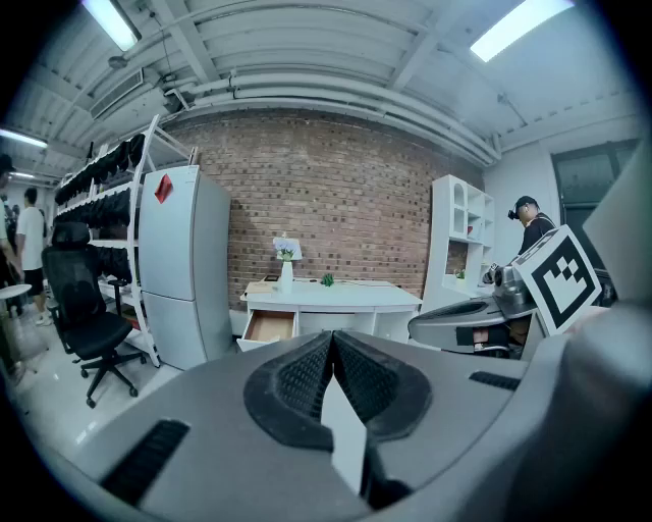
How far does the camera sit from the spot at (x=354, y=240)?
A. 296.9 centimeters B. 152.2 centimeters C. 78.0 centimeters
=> B.
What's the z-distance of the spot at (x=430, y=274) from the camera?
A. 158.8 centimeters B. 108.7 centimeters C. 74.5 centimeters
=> A.
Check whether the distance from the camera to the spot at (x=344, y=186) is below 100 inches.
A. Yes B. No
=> A.
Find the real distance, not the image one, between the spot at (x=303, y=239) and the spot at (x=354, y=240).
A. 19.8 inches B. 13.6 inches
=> A.
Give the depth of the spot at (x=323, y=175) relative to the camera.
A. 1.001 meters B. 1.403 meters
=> B.
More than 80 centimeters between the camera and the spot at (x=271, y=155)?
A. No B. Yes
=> B.
